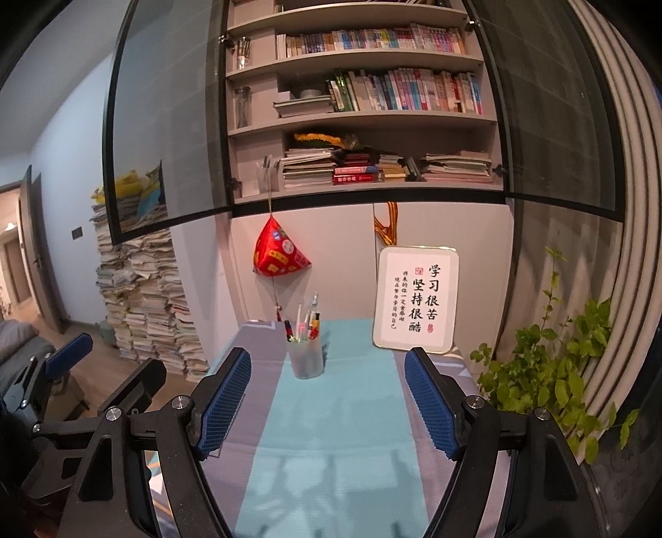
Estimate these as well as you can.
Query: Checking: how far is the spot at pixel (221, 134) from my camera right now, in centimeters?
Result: 75.7 cm.
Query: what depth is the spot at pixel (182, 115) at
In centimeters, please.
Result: 56.2 cm.
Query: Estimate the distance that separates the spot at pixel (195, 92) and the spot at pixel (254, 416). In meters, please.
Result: 0.958 m.
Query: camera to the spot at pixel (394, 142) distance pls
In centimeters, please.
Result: 94.1 cm.
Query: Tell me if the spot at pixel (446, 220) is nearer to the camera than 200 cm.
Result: Yes.
